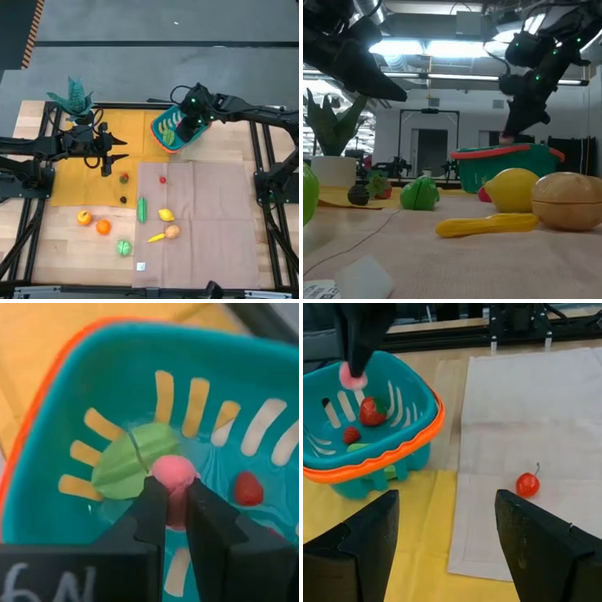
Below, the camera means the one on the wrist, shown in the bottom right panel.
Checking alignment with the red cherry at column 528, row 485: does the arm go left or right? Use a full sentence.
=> To center on the red cherry at column 528, row 485, the arm must translate right.
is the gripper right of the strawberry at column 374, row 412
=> yes
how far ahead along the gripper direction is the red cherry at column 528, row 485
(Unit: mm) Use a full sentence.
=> To be level with the red cherry at column 528, row 485, the gripper must still advance 159 millimetres.
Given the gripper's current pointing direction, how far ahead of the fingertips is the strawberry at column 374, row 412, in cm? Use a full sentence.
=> In the pointing direction, the distance still to close between the jaws and the strawberry at column 374, row 412 is 30.4 centimetres.
